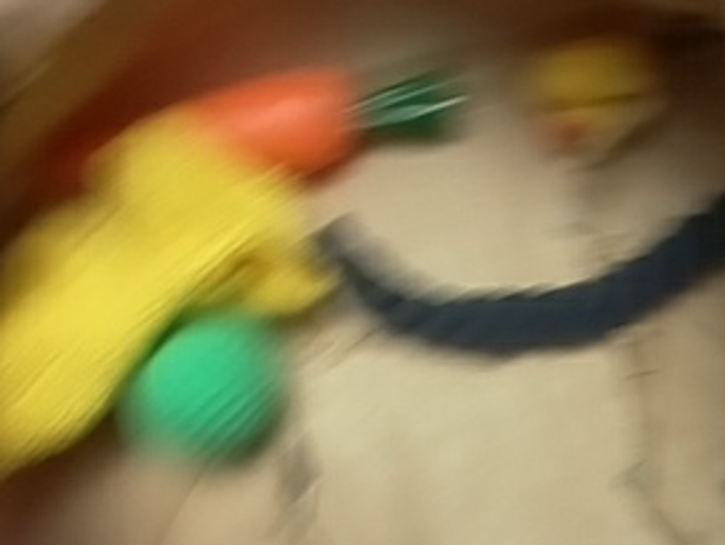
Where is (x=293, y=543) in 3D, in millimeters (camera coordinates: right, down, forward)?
(-21, 80, 239)

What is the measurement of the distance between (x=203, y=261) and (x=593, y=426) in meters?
0.124

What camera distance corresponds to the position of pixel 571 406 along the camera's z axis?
24.5 cm

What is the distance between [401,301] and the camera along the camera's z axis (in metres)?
0.256

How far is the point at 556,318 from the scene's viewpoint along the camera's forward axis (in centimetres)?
24.7

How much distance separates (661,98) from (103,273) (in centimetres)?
17.5

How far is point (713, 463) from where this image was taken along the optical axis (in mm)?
232

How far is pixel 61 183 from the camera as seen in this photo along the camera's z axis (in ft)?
0.829

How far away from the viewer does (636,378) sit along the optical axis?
0.799ft

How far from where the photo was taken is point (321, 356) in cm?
25.7

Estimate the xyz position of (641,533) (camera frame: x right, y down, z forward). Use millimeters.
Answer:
(80, 74, 229)

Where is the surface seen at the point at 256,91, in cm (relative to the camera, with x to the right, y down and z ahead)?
(-3.3, -5.6, 26.3)

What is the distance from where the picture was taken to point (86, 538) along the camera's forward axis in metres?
0.236

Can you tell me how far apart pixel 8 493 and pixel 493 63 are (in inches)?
7.79

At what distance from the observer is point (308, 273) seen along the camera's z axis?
25.4 centimetres

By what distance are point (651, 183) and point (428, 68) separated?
7.9 cm

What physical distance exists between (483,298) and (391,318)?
29mm

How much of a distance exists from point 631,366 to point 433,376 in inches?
2.32
